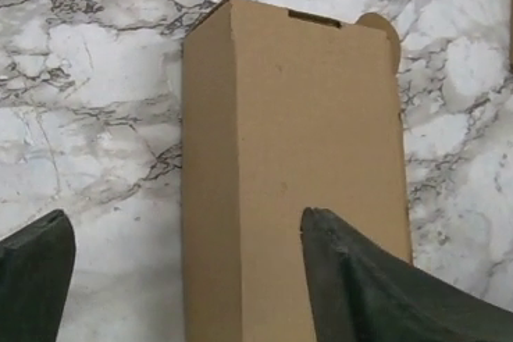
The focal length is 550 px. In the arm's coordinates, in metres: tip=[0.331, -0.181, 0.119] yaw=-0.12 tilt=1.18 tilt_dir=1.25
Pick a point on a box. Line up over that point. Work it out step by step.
Box: at (294, 128)
Going straight down, the gripper lands at: (89, 251)
Offset right in the image ≈ 0.072 m
Offset up in the image ≈ 0.051 m
Image right, in the arm's axes = (cos(yaw), sin(yaw)) = (cos(-0.12), sin(-0.12)) = (0.993, -0.120)
Image up, in the arm's axes = (-sin(yaw), cos(yaw)) = (0.120, 0.993)
Move = offset right × image right + offset up × image up = 0.072 × (0.993, -0.120) + 0.051 × (0.120, 0.993) = (0.078, 0.042) m
Goal = tip + move = (0.331, -0.181) + (0.078, 0.042) = (0.409, -0.139) m
Distance to move = √(0.078² + 0.042²) = 0.089 m
Lined up before moving (within 0.02 m)? 0.089 ≥ 0.02, so no
